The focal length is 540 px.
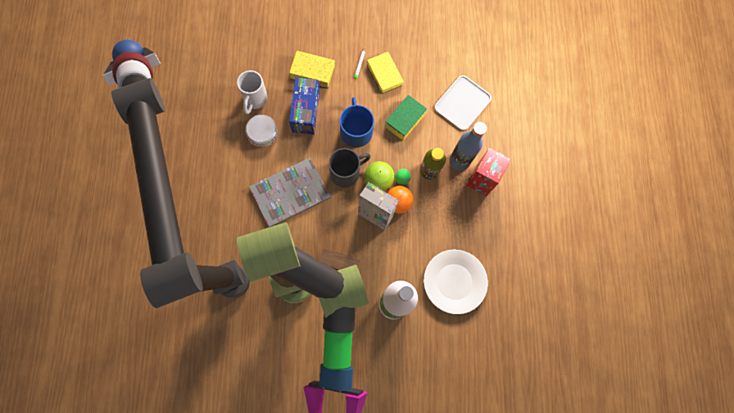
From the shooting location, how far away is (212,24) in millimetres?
1573

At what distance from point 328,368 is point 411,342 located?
430 millimetres

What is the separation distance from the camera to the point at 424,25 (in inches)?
63.06

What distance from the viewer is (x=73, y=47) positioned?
1536 millimetres

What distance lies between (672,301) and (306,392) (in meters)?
1.02

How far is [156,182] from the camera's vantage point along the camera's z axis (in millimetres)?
863

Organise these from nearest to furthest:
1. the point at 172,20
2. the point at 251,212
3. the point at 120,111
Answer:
the point at 120,111 < the point at 251,212 < the point at 172,20

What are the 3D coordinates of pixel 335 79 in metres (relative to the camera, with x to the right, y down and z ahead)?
(-0.090, -0.365, 1.546)

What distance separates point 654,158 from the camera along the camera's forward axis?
60.03 inches

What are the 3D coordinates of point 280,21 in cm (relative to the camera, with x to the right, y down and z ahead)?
(-25.4, -54.3, 158.5)

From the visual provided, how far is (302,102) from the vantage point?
144.1 cm

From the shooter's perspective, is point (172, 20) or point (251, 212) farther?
point (172, 20)

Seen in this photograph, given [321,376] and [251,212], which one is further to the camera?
[251,212]

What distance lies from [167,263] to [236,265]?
19.78 inches

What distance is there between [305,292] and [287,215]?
0.701ft

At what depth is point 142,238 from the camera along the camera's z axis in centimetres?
140.8

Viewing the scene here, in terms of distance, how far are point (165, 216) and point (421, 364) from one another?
78.6cm

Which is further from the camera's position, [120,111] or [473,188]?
[473,188]

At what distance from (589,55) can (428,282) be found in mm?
842

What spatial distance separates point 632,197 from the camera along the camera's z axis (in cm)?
149.2

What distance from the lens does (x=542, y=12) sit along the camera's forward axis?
163.0 centimetres

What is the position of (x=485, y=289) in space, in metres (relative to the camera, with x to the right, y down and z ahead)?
(0.305, 0.214, 1.391)

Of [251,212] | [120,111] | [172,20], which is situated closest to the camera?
[120,111]
